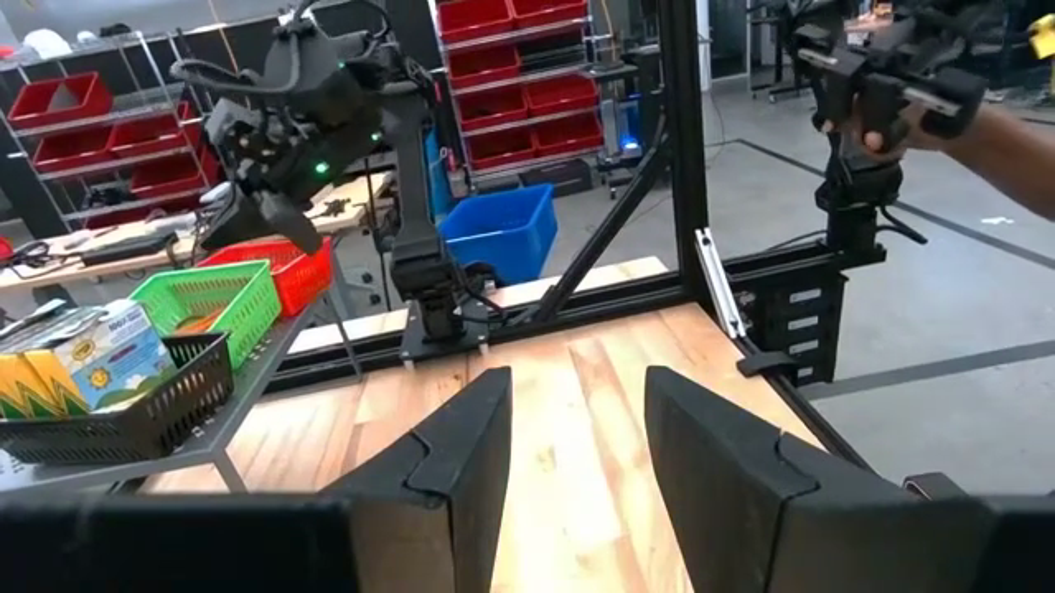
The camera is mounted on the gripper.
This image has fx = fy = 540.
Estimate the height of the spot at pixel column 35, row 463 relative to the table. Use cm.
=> 16.3
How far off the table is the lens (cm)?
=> 38.6
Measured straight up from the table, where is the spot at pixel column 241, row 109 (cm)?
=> 36.7
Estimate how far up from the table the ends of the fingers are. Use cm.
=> 31.7
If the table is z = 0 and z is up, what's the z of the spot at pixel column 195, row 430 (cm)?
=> 15.6
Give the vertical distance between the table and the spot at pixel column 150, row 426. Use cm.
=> 18.6
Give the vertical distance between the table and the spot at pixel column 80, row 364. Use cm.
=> 23.7
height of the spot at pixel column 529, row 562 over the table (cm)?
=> 0.0
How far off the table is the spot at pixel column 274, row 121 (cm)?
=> 35.2
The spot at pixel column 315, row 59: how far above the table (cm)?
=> 39.2
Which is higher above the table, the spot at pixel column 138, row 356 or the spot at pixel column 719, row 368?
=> spot at pixel column 138, row 356
